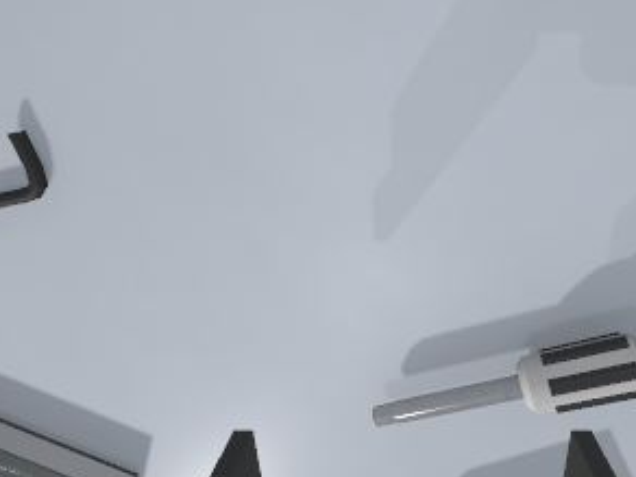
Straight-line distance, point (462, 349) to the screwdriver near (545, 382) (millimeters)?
Around 37 millimeters
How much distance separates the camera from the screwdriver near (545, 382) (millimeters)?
Around 144 millimeters
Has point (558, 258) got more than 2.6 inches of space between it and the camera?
Yes
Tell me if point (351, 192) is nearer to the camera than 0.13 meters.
No
